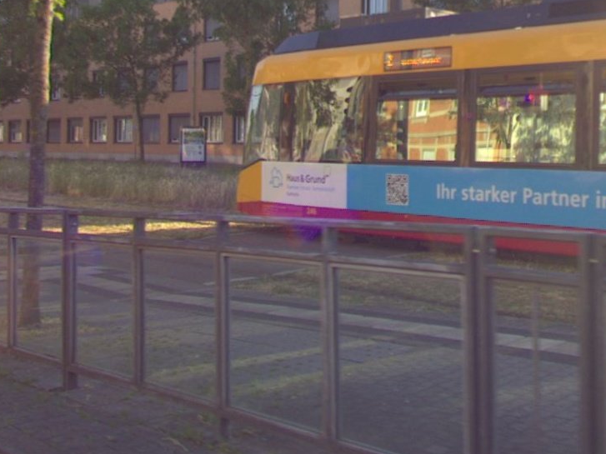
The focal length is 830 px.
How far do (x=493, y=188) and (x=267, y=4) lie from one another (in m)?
12.4

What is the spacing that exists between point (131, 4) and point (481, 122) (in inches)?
1515

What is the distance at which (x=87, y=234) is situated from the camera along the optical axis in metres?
14.1

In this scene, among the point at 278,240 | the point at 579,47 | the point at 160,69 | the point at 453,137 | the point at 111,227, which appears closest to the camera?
the point at 579,47

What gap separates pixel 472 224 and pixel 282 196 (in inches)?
155

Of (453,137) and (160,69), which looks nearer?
(453,137)

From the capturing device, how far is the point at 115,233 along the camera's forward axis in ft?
47.2

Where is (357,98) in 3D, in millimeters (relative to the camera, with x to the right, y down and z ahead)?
(890, -2046, 13623)

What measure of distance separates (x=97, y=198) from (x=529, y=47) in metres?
15.7

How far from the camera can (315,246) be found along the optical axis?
12231 mm

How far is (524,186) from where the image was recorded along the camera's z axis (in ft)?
32.6

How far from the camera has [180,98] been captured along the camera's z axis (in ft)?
192

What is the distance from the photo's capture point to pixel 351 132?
1245 centimetres

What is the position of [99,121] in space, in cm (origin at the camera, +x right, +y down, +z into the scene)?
(-1559, -812, 6694)

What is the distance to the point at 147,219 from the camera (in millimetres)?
16644

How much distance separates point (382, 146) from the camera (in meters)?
12.2

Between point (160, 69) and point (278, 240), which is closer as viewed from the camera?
point (278, 240)

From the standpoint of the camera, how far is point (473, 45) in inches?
410

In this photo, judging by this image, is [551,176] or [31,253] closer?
[551,176]

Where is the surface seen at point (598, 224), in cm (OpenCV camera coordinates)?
(337, -1, 921)

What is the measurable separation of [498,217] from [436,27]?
108 inches

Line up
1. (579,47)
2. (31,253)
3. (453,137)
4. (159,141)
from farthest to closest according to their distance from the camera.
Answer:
(159,141)
(31,253)
(453,137)
(579,47)

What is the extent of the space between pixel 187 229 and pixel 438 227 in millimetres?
5342
